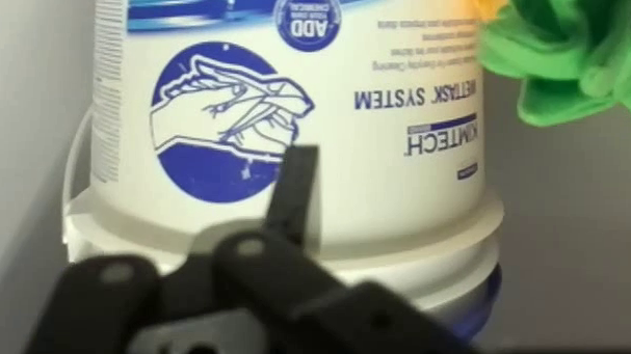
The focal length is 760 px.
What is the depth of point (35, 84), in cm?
39.9
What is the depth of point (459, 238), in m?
0.295
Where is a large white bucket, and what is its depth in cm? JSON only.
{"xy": [289, 21], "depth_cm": 25.8}
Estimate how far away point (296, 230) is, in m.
0.126
